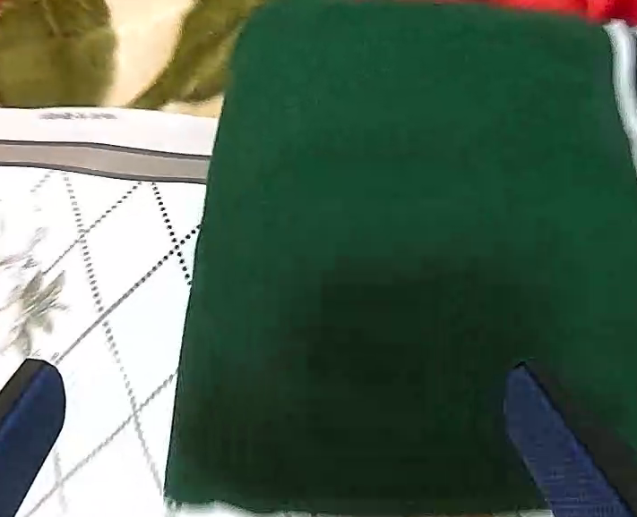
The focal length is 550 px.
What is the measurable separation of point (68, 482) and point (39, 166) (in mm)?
175

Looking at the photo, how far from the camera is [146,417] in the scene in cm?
23.9

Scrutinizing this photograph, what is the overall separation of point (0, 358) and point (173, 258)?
10.8cm

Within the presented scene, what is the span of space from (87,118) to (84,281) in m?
0.099

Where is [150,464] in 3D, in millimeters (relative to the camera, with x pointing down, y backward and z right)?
(97, -231, -76)

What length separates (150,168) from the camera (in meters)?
0.281

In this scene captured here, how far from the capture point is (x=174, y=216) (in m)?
0.273

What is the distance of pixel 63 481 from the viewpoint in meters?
0.225

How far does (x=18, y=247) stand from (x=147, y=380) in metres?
0.106

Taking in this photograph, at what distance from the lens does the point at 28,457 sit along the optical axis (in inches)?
3.44

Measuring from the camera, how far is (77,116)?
28.9 cm

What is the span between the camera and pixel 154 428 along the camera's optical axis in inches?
9.33

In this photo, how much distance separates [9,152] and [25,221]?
0.050 metres

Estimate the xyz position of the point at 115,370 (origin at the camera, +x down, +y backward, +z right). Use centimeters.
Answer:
(5.5, -24.5, -9.7)

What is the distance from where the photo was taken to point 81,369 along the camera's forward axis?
0.802ft

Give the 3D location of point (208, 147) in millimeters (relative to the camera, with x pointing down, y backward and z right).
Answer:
(-60, -285, -59)

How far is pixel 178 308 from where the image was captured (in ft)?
0.844
